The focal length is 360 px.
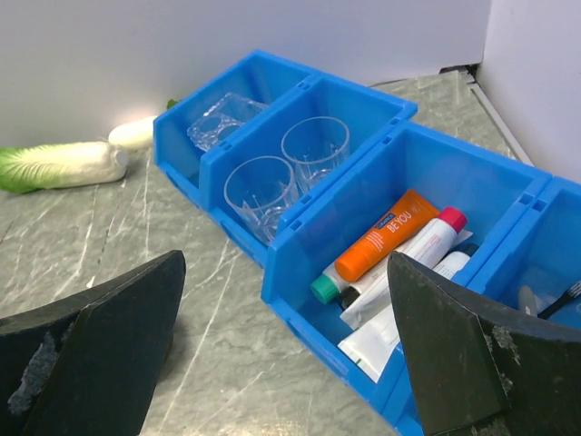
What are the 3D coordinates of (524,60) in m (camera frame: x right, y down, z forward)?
(0.304, -0.209, 0.473)

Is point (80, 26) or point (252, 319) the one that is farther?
point (80, 26)

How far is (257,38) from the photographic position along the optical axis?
0.573 meters

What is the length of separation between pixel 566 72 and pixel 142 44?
592 millimetres

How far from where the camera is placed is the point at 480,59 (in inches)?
23.50

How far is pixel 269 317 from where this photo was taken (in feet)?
1.338

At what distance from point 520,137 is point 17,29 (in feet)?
2.550

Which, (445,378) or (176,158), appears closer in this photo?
(445,378)

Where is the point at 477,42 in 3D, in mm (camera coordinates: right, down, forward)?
(293, -283, 576)

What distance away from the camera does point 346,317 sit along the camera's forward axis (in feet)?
1.131

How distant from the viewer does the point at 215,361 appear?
39.1 centimetres

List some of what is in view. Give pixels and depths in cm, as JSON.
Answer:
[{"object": "blue plastic bins", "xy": [300, 245], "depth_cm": 34.7}, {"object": "small orange toothpaste tube", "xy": [389, 235], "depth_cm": 38.2}]

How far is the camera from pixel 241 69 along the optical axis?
55.9 cm

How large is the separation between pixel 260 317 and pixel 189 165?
0.956ft

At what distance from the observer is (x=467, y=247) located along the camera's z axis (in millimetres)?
365

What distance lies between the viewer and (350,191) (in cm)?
36.1

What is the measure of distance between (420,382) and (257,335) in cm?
31.1

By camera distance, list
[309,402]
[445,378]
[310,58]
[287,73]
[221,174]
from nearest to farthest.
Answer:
[445,378] → [309,402] → [221,174] → [287,73] → [310,58]
